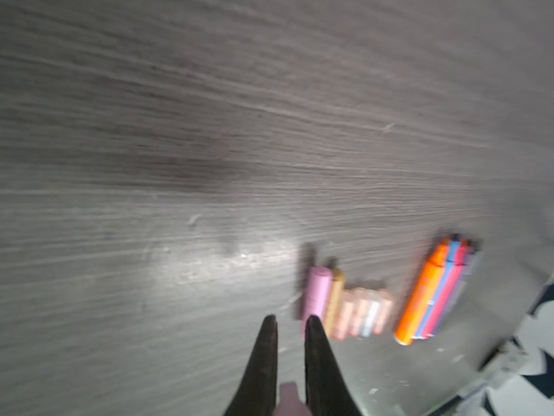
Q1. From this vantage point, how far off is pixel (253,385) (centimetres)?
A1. 6.3 centimetres.

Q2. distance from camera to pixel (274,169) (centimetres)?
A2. 12.1 centimetres.

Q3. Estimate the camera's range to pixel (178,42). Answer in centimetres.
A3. 8.5 centimetres.

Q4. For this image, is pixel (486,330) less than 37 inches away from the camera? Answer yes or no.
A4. Yes.

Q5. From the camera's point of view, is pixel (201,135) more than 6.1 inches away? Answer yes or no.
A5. No.

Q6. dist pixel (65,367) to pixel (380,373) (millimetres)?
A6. 312 millimetres.

